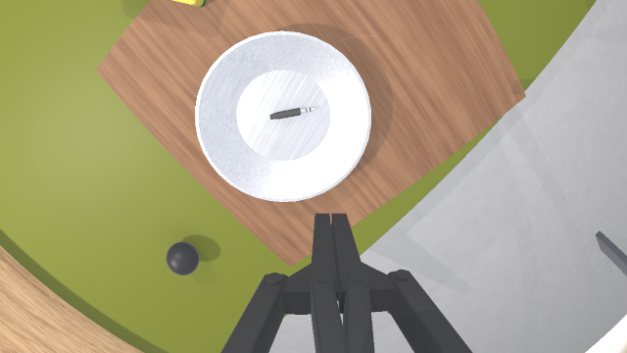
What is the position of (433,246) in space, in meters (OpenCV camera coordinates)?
(0.602, 0.351, 1.469)

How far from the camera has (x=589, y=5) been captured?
0.23 metres

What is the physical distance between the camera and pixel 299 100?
0.920 ft

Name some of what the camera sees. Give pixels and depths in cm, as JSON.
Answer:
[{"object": "plug", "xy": [290, 113], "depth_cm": 27.8}, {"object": "ball", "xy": [182, 258], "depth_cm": 31.9}, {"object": "plate", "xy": [286, 142], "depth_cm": 29.7}]

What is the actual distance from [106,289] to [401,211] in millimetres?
443

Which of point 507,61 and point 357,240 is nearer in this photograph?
point 507,61

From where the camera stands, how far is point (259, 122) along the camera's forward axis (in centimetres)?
28.8

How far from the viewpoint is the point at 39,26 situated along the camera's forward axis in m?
0.23

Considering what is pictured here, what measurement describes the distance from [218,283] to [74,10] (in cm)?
37.1

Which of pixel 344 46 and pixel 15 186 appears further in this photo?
pixel 15 186

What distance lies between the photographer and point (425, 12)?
0.25 meters

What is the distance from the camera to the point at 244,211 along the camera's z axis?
332mm

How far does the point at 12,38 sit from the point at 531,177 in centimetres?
184.5

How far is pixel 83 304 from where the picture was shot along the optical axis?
0.41 meters

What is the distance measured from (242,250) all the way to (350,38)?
259mm

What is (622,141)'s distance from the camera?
1.25 metres

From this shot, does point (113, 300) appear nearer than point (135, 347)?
Yes

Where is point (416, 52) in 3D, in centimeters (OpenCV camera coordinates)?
(9.7, -11.6, 26.7)
